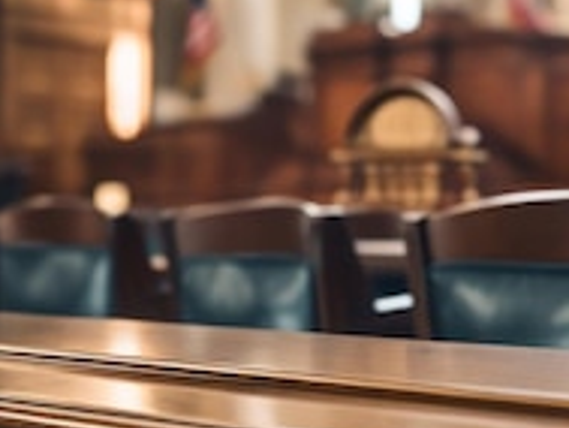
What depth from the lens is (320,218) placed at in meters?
2.20

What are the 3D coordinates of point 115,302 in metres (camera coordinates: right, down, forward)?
(-0.34, 0.18, 2.95)

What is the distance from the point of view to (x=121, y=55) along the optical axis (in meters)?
12.8

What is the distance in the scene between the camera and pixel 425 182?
5251 mm

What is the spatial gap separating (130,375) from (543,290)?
2.88ft

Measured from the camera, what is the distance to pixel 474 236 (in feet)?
6.11

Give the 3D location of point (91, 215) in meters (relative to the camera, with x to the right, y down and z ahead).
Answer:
(-0.40, 0.00, 3.08)

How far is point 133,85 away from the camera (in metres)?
12.8

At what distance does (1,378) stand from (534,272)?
0.91 meters

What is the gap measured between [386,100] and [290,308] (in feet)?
11.4

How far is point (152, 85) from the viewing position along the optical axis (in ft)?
42.6

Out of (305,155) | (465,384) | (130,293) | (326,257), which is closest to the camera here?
(465,384)

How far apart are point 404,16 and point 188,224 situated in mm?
11635

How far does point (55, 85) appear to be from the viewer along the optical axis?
1224 cm

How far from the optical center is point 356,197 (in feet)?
17.9

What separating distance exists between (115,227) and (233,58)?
391 inches

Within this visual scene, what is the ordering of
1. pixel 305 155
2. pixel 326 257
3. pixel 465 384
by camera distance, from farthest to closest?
pixel 305 155 > pixel 326 257 > pixel 465 384

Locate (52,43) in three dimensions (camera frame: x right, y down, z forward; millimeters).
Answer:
(-1909, -1418, 12167)

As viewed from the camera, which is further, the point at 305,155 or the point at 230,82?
the point at 230,82

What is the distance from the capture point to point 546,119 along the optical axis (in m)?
8.19

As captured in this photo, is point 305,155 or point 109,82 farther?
point 109,82

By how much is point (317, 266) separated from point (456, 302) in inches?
14.3

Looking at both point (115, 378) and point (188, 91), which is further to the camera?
point (188, 91)
